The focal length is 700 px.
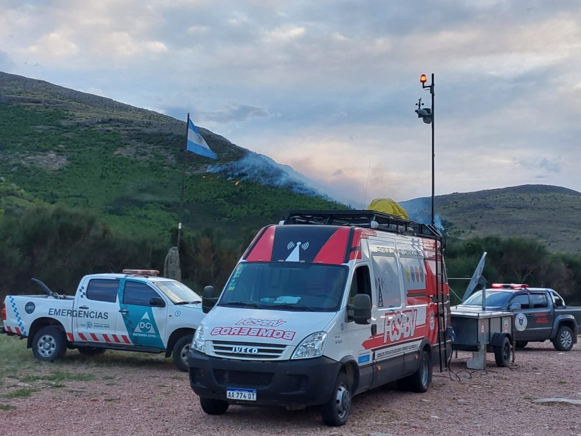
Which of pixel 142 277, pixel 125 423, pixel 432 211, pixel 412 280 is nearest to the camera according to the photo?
pixel 125 423

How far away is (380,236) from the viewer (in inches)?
416

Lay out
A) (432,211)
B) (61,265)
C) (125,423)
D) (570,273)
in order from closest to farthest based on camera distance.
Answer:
(125,423) → (432,211) → (61,265) → (570,273)

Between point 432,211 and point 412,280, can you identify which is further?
point 432,211

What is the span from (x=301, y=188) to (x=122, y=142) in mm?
21910

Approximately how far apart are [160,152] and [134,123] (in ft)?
36.0

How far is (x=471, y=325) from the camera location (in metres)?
14.4

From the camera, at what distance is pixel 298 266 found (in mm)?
9367

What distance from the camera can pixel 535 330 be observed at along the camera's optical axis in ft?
61.2

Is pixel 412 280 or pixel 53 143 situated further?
pixel 53 143

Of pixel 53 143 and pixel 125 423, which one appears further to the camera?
pixel 53 143

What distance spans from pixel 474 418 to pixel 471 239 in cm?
3038

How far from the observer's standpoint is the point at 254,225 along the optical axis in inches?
1473

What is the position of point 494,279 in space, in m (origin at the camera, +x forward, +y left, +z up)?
(35.03, -10.21, -3.07)

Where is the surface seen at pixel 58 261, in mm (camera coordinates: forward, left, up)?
(29422, 9778, -1823)

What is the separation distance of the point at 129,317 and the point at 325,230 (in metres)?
5.50

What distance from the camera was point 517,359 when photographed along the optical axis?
17.1 m

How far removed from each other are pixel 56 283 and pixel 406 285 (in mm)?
20944

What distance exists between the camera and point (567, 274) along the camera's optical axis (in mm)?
36938

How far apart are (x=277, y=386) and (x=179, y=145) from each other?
5193 cm

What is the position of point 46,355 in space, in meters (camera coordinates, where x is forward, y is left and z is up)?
(13.82, 4.83, -2.72)

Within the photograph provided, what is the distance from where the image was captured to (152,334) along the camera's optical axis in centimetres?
1330

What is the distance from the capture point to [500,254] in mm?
37375
